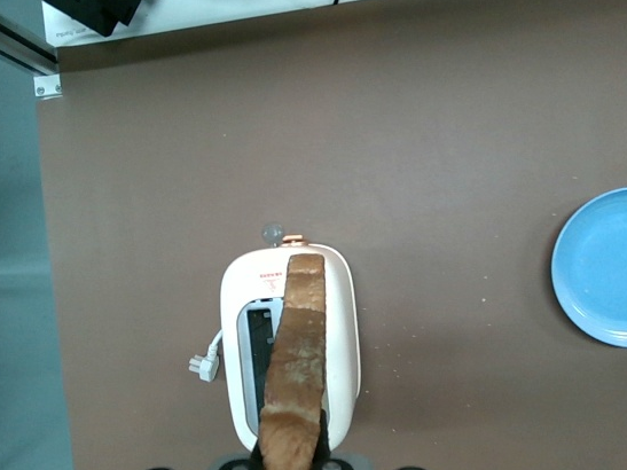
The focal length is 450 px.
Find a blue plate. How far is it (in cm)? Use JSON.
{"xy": [619, 260], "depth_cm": 55.7}
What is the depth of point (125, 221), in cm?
64.3
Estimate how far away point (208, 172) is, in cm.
62.6
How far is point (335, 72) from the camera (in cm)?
60.1
